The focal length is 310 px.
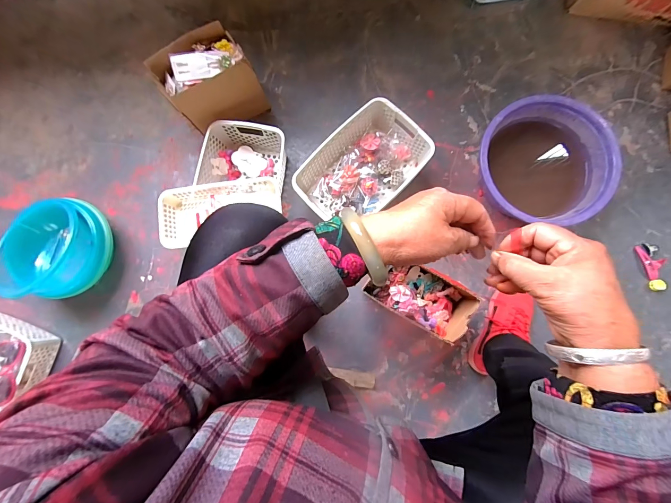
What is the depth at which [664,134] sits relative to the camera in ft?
2.525

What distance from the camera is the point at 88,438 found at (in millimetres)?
164

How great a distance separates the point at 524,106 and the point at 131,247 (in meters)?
1.038

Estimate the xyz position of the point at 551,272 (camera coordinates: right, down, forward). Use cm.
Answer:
(17.1, 1.7, 24.3)

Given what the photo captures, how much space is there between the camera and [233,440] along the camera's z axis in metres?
0.214

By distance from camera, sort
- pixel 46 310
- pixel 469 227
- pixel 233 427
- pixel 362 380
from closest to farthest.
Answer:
pixel 233 427 → pixel 469 227 → pixel 362 380 → pixel 46 310

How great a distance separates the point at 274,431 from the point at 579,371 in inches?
9.33

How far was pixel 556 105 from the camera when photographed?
705 millimetres

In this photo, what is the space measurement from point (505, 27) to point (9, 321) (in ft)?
4.971

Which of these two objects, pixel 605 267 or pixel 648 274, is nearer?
pixel 605 267

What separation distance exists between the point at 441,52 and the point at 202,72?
619mm

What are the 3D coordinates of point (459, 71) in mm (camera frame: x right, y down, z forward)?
(335, -485, 822)

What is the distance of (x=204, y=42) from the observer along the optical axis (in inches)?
26.71

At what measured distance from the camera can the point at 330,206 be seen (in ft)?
2.538

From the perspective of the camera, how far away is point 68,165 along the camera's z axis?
845 millimetres

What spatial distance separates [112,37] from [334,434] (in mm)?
1165

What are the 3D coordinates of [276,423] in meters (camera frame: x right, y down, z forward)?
(-0.045, 0.130, 0.232)

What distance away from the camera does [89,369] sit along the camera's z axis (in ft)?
0.691

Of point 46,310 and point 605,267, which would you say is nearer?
point 605,267

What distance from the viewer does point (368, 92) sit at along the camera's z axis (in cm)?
81.8

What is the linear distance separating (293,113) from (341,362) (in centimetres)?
65.9

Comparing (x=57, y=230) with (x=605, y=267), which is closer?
(x=605, y=267)

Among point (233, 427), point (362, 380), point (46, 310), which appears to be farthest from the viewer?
point (46, 310)
